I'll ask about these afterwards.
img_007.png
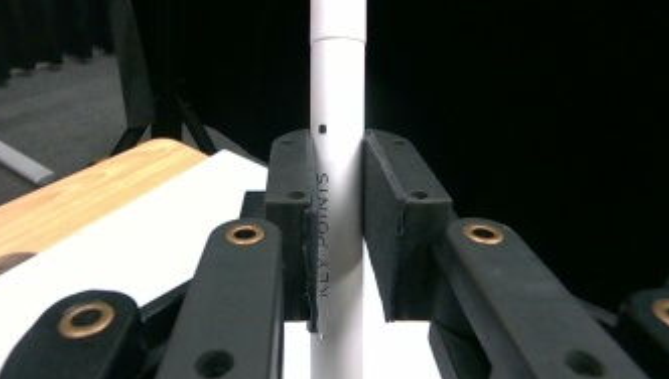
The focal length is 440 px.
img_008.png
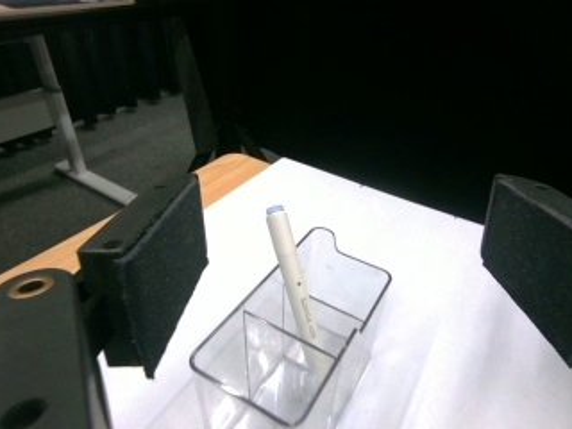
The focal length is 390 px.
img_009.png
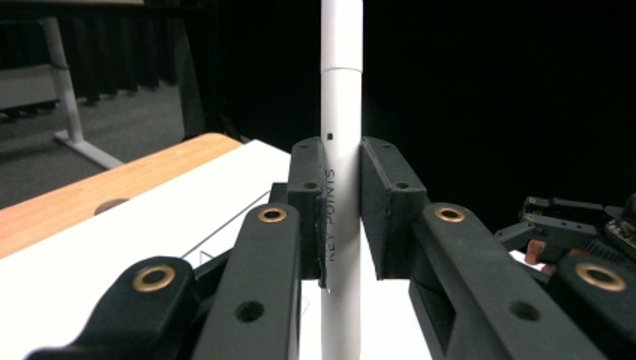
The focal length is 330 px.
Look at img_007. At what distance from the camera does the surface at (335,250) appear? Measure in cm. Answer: 11
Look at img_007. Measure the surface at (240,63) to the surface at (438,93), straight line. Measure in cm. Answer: 52
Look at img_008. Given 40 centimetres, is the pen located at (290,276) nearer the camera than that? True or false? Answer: True.
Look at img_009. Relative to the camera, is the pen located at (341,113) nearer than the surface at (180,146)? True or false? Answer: True.
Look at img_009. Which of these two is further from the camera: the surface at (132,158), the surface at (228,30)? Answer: surface at (132,158)
